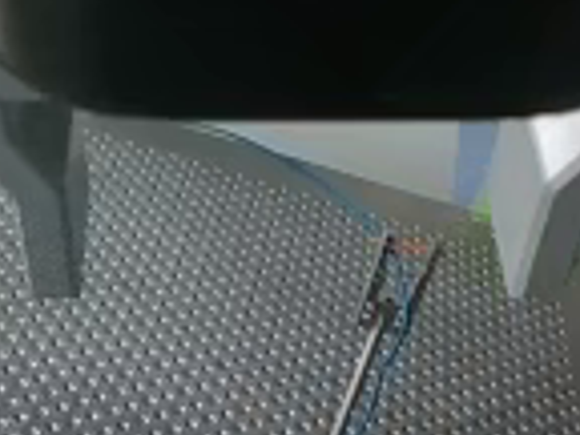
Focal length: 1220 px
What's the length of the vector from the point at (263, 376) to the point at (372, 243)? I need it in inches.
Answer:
9.0 in
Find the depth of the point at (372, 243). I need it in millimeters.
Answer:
1017 mm
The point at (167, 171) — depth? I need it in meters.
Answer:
1.031 m
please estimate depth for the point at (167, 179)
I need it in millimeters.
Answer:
1017 mm
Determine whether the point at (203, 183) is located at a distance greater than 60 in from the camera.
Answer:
no
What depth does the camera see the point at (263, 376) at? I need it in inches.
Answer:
32.4 in
